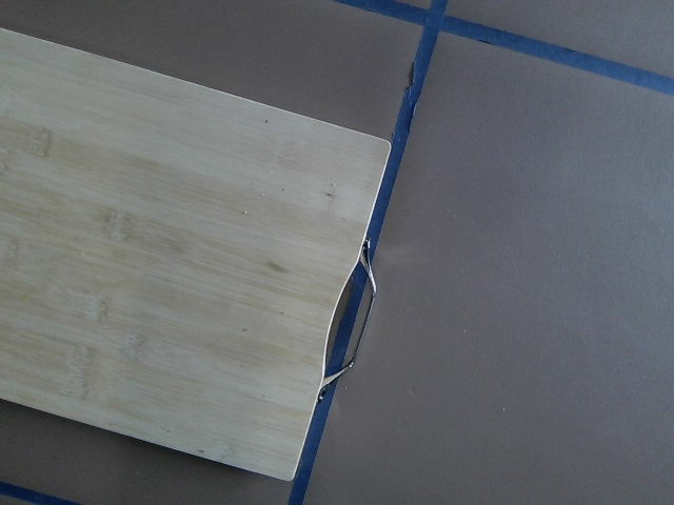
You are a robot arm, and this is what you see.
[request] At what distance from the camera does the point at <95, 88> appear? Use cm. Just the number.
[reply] 32.0
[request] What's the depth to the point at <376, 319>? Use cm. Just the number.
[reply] 33.8
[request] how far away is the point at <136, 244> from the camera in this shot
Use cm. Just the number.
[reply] 32.7
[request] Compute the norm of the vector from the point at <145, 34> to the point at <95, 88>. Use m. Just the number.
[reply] 0.049
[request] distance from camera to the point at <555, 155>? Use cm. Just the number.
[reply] 32.7
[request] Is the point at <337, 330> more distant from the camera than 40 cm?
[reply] No.
